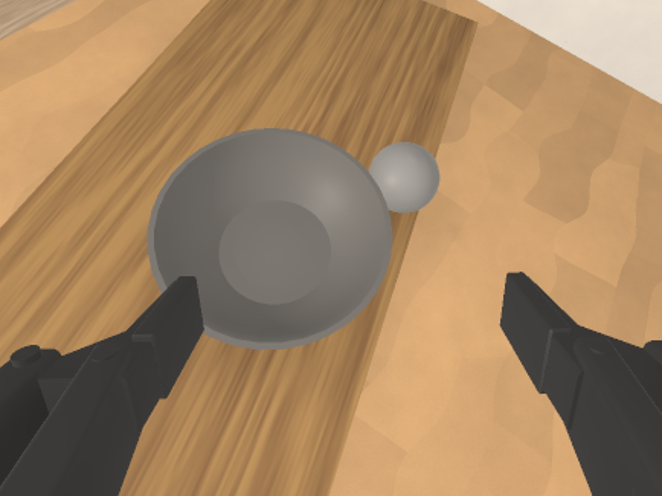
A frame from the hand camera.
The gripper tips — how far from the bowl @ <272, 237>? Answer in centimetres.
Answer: 13.8cm from the fingertips.
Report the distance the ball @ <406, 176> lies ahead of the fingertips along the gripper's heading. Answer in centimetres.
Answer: The ball @ <406, 176>: 12.8cm.
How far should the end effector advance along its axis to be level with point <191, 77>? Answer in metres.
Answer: Looks like 0.210m.
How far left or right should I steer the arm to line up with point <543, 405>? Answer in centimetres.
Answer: I'd say 11.0cm to the right.
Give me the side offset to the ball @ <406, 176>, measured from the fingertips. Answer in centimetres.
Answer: My estimate is 3.3cm to the right.
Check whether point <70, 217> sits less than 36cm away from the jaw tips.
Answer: Yes
